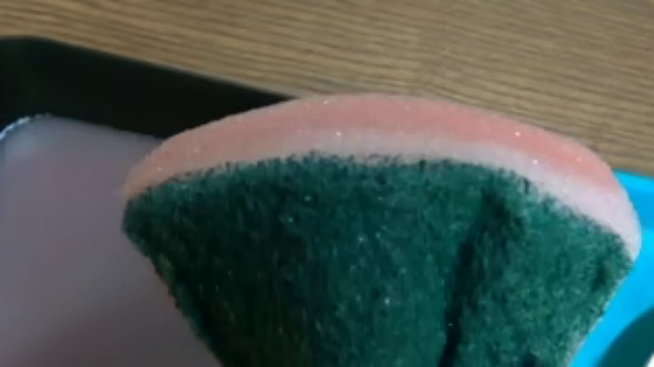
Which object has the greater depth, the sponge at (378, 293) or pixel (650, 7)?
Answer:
It's pixel (650, 7).
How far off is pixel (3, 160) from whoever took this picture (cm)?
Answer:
It's 23.5 centimeters away.
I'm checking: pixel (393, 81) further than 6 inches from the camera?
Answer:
yes
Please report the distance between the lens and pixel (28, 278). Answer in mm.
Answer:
I'd estimate 223 millimeters.
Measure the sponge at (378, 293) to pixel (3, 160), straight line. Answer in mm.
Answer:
Close to 204 millimeters.
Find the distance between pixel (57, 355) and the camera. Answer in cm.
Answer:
About 21.5 centimeters from the camera.
